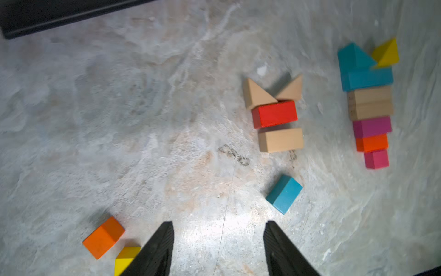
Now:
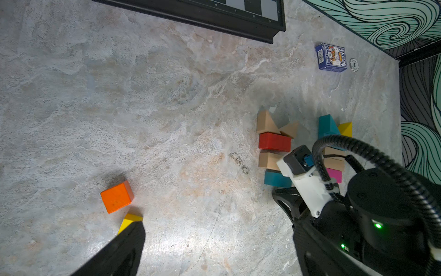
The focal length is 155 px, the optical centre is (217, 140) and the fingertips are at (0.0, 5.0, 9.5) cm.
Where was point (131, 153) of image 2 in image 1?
[107, 187]
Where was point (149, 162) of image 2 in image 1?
[128, 190]
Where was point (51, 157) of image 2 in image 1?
[36, 217]
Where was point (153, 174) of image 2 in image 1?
[136, 201]
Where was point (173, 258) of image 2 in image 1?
out of view
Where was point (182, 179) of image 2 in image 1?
[170, 197]
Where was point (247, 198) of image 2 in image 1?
[255, 193]
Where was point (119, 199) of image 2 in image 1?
[102, 242]
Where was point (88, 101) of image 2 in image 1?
[46, 150]
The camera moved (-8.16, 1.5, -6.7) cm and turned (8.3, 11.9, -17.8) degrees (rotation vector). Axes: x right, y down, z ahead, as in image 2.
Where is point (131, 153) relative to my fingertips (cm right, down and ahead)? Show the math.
In image 1: (107, 187)
Lens distortion: small
With the camera's turn undone = (107, 187) rotated by (-8.3, -11.9, 17.8) degrees = (26, 173)
Disparity in x = 26 − 131 = -105 px
Pixels from centre = 26 − 217 = -191 px
Depth = (focal length × move right − pixels from centre × move ahead) ÷ disparity = (155 × (-8.16) − (-191) × (-6.7)) ÷ (-105) = (-1264.8 − 1279.7) ÷ (-105) = -2544.5 ÷ (-105) = 24.2 cm
Right of the camera = (x − centre x) × depth ÷ focal length = (131 − 217) × 24.2 ÷ 155 = -13.4 cm
Down from the camera = (y − centre y) × depth ÷ focal length = (153 − 140) × 24.2 ÷ 155 = 2.0 cm
From the fingertips = (right, down, depth) − fingertips = (-13.4, 2.0, 24.2) − (0.0, 5.0, 9.5) = (-13.4, -3.0, 14.7) cm
If I closed now, would that point be between the fingertips? no
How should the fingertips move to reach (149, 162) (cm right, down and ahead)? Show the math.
In image 1: (128, 190)
Lens distortion: small
With the camera's turn undone = (128, 190) rotated by (-8.3, -11.9, 17.8) degrees = (54, 184)
Disparity in x = 54 − 149 = -95 px
Pixels from centre = 54 − 217 = -163 px
Depth = (focal length × move right − pixels from centre × move ahead) ÷ disparity = (155 × (-8.16) − (-163) × (-6.7)) ÷ (-95) = (-1264.8 − 1092.1) ÷ (-95) = -2356.9 ÷ (-95) = 24.8 cm
Right of the camera ≈ -10.9 cm
Down from the camera ≈ 3.2 cm
From the fingertips = (right, down, depth) − fingertips = (-10.9, 3.2, 24.8) − (0.0, 5.0, 9.5) = (-10.9, -1.8, 15.3) cm
If I closed now, would that point be between the fingertips? no
